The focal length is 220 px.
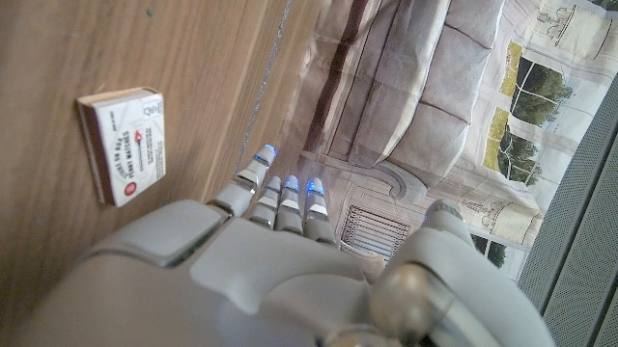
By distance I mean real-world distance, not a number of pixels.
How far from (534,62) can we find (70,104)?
93.5cm

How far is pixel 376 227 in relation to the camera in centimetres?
61.3

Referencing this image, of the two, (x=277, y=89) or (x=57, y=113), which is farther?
(x=277, y=89)

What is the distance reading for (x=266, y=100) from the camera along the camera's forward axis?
1.177 ft

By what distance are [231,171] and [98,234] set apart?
182 mm

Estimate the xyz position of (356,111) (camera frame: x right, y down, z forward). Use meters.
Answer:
(0.108, -0.159, 0.529)

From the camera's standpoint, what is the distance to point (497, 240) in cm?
63.2

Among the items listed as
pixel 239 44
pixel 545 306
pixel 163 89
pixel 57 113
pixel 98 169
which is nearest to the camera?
pixel 57 113

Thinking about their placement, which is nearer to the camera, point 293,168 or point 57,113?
point 57,113

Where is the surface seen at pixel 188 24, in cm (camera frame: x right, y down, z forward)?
(-7.8, -9.1, 13.6)

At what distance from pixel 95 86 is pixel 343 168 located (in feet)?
1.642

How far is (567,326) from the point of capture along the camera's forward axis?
1.048 metres

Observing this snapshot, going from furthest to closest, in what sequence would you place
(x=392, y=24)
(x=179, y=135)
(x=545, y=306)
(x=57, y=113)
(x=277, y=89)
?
(x=545, y=306)
(x=392, y=24)
(x=277, y=89)
(x=179, y=135)
(x=57, y=113)

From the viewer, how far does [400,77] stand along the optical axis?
519mm

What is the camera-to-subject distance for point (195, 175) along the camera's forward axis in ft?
0.687

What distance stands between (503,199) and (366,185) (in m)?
0.372

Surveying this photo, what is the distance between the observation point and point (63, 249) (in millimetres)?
106

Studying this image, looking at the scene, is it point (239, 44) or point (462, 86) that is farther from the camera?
point (462, 86)

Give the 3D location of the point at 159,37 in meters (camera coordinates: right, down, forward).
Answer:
(-0.084, -0.073, 0.118)

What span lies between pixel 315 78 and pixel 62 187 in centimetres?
53.5

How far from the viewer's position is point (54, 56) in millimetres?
78

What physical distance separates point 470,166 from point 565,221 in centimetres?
104.5

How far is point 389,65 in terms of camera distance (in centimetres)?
52.4
